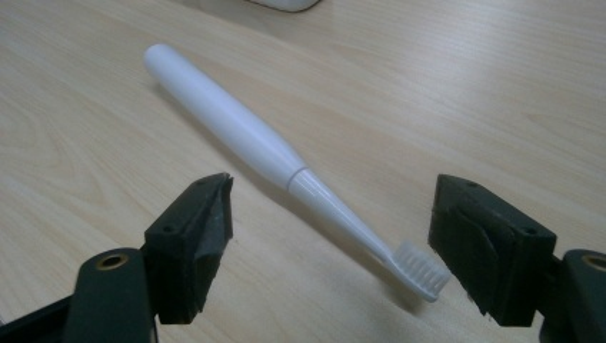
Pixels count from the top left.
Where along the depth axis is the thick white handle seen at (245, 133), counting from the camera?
16.9 cm.
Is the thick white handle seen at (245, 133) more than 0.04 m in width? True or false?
false
